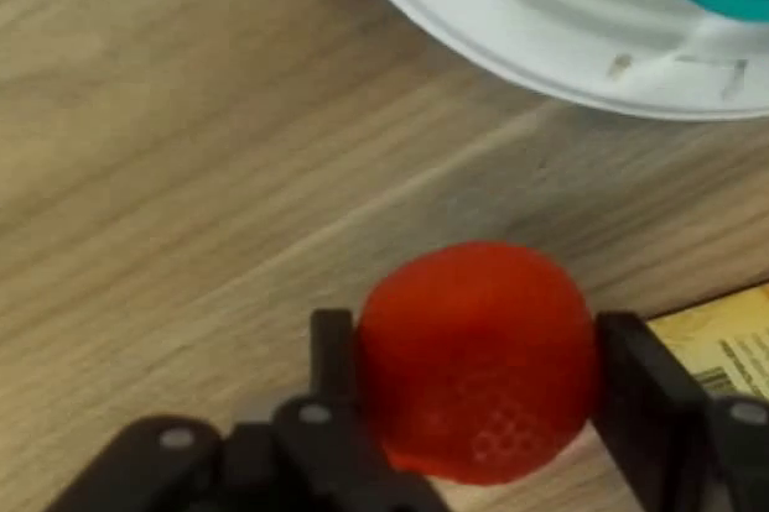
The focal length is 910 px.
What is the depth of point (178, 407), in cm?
26.1
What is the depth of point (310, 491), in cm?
10.6
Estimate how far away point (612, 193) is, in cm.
23.1
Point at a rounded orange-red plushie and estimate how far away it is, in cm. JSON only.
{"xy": [477, 364], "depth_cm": 15.1}
